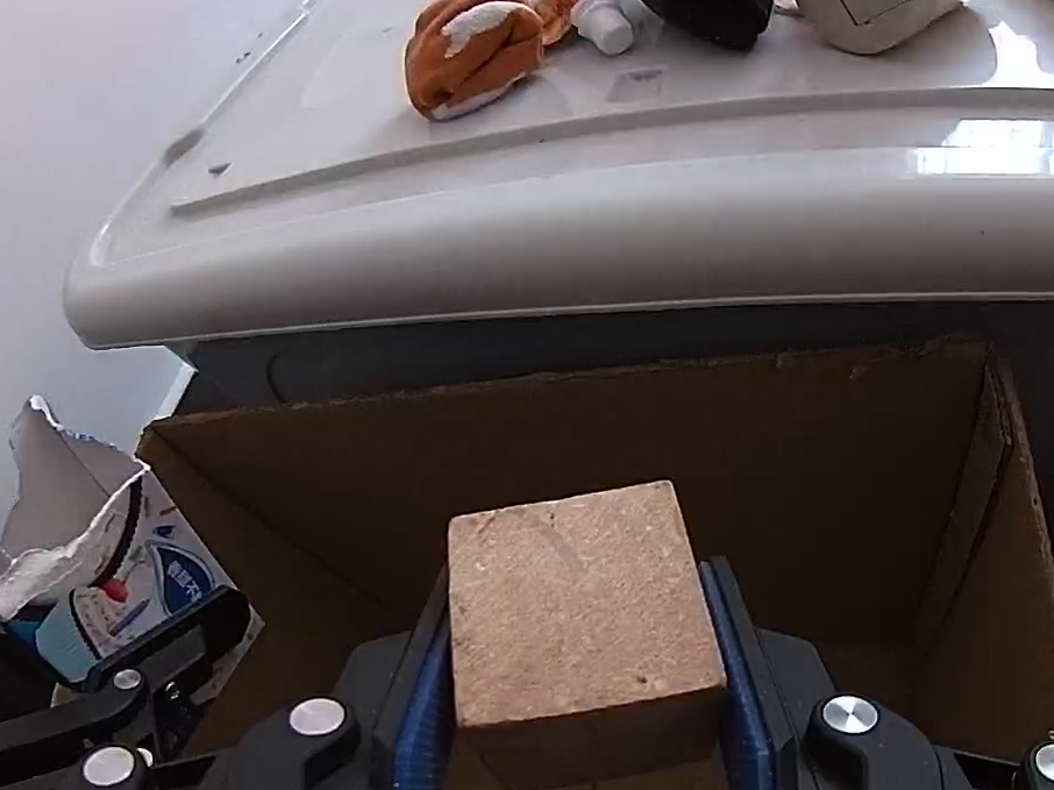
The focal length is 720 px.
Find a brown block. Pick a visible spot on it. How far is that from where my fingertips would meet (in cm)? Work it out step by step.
Where the fingertips would meet: at (595, 605), depth ~ 12.9 cm
Brown block: at (582, 626), depth ~ 9.2 cm
Ahead = object depth - fingertip depth = 9.2 - 12.9 = -3.7 cm
Right of the fingertips ~ -0.2 cm
Down from the fingertips ~ -0.7 cm
Total distance = sqrt(ahead**2 + right**2 + down**2) = sqrt((-3.7)**2 + (-0.2)**2 + (-0.7)**2) = 3.8 cm
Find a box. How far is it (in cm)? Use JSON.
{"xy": [697, 440], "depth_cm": 24.7}
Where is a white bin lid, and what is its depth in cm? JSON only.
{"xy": [812, 184], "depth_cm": 17.3}
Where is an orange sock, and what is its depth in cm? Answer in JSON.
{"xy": [471, 51], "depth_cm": 23.9}
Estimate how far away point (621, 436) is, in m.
0.252
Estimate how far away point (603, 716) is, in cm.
8.5
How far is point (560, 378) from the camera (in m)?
0.230
